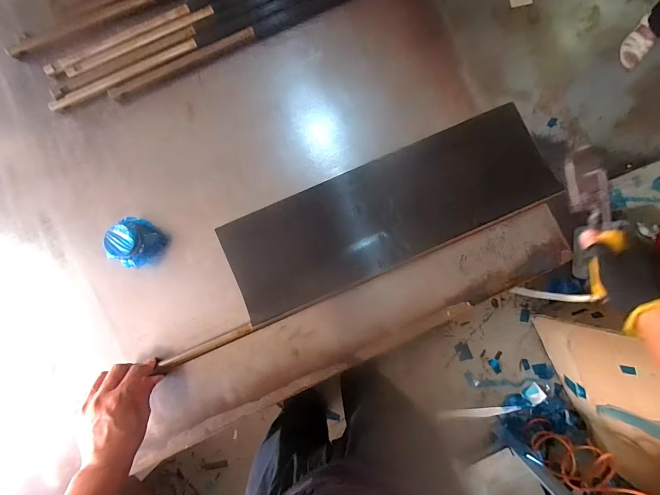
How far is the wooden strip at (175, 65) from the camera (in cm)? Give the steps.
Opposite edges: (111, 99), (254, 32)
Real span ≈ 25.9 cm
Span in the image = sqrt((254 - 111)^2 + (99 - 32)^2) = 158 px
Focal length ≈ 330 px
Depth = focal length * real span / span in the image = 330 * 25.9 / 158 = 54.1 cm
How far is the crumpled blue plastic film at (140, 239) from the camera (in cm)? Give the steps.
Opposite edges: (102, 242), (170, 242)
Real span ≈ 10.5 cm
Span in the image = 170 - 102 = 68 px
Depth = focal length * real span / span in the image = 330 * 10.5 / 68 = 51.0 cm
